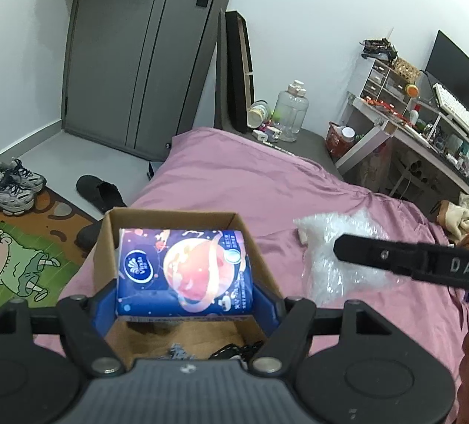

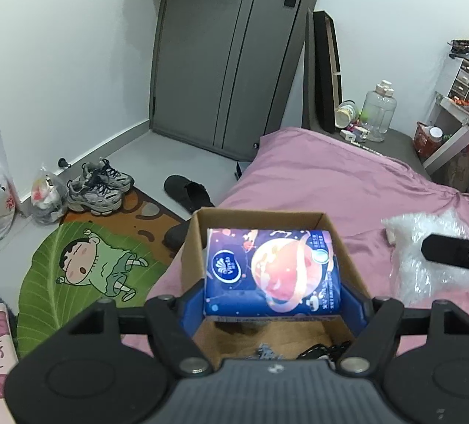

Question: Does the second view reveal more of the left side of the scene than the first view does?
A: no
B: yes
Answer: B

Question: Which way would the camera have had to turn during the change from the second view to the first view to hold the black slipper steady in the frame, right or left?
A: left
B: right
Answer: A

